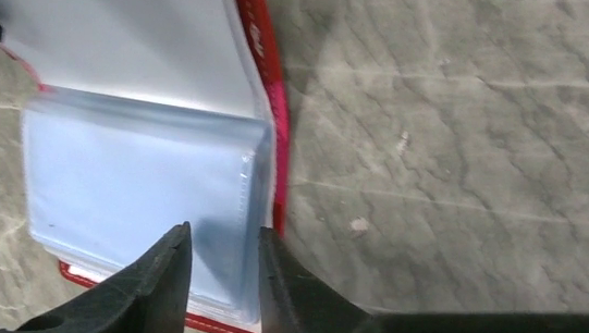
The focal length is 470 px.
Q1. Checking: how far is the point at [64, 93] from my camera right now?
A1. The point at [64, 93] appears at a camera distance of 163 mm.

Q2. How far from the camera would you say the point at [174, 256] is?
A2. From the lens, the point at [174, 256] is about 112 mm away.

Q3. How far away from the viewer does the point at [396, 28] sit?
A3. The range from the camera to the point at [396, 28] is 130 mm.

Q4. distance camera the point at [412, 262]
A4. From where the picture was taken, the point at [412, 262] is about 147 mm away.

